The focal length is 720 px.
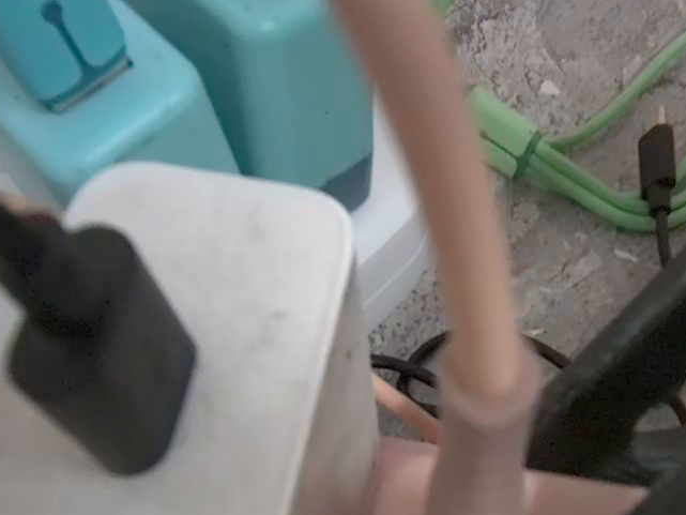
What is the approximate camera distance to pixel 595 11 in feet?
0.787

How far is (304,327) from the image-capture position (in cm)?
7.8

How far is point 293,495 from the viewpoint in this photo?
0.069 m

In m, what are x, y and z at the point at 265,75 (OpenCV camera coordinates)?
(-0.010, -0.024, 0.123)

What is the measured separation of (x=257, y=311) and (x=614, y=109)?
16.2cm

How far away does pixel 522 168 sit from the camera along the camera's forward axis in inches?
7.79

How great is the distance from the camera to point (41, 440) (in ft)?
0.244

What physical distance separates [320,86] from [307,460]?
0.239 feet

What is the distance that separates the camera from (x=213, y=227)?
0.284 feet

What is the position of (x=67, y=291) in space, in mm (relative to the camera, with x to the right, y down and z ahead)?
(-20, 3, 61)

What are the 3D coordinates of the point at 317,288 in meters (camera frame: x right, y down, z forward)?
(-0.002, 0.004, 0.081)

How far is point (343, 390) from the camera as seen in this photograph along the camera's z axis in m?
0.084

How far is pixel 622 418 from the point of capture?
8.2 centimetres

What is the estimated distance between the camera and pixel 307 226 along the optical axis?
0.280ft
